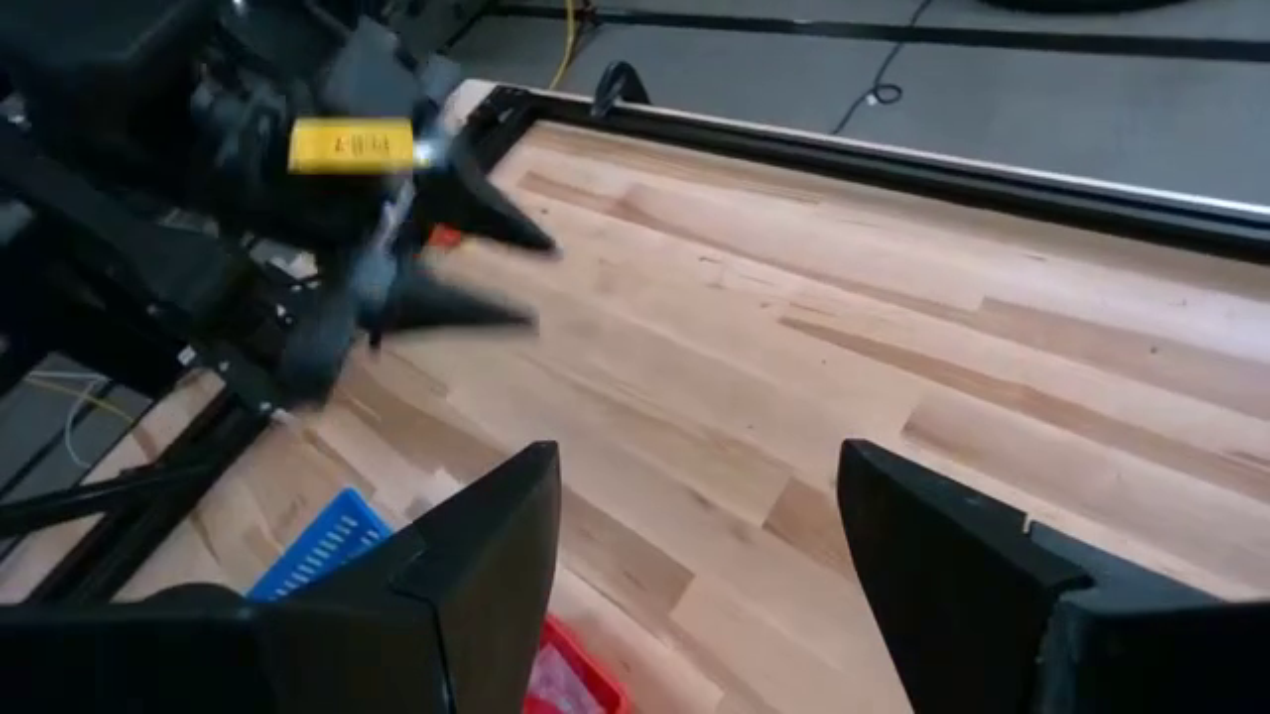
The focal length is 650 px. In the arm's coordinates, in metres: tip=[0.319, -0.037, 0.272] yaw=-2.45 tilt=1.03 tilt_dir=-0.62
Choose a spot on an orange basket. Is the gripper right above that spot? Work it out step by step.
Orange basket: pixel (602, 685)
Going straight down, the gripper lands at: (894, 694)
Error right in the image ~ -0.135 m
Error up in the image ~ 0.004 m
Image right, in the arm's axes = (cos(yaw), sin(yaw)) = (cos(-2.45), sin(-2.45)) = (-0.770, -0.638)
Image up, in the arm's axes = (-sin(yaw), cos(yaw)) = (0.638, -0.770)
Move = error right * image right + error up * image up = -0.135 * (-0.770, -0.638) + 0.004 * (0.638, -0.770) = (0.107, 0.083) m
Target = tip + move = (0.319, -0.037) + (0.107, 0.083) = (0.426, 0.046) m
Length of the move = sqrt(0.107**2 + 0.083**2) = 0.135 m
Lined up (within 0.02 m)? 0.135 >= 0.02, so no
